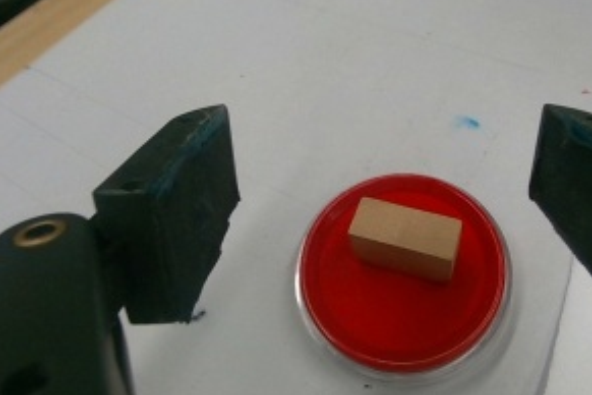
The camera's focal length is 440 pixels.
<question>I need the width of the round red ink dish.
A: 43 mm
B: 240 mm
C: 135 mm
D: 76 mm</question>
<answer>D</answer>
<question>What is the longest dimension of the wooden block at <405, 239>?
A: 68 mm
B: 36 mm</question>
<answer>B</answer>
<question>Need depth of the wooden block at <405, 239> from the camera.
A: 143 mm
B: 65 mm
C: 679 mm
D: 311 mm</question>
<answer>A</answer>
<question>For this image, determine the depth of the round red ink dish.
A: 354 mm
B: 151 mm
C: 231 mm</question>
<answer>B</answer>
